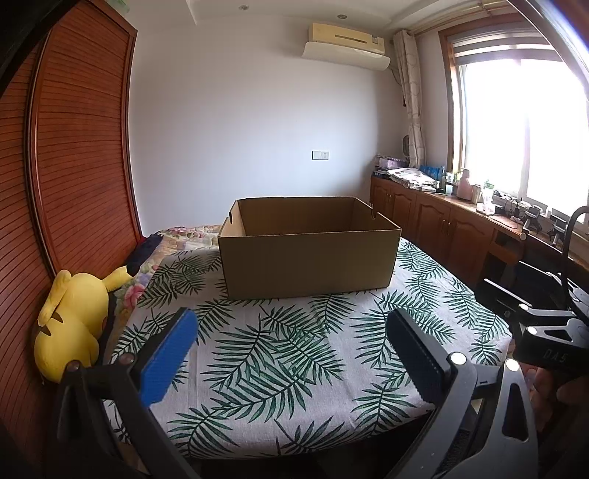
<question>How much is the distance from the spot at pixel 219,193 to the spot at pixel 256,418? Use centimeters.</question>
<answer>Approximately 212 centimeters</answer>
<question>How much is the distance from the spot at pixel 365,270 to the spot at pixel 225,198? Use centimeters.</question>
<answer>Approximately 197 centimeters</answer>
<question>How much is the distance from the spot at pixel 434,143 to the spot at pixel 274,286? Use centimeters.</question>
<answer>Approximately 216 centimeters</answer>
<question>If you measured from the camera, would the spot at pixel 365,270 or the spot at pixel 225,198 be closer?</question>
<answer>The spot at pixel 365,270</answer>
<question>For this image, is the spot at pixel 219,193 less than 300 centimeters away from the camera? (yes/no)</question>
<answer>Yes</answer>
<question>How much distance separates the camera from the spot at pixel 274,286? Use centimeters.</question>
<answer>Approximately 37 centimeters</answer>
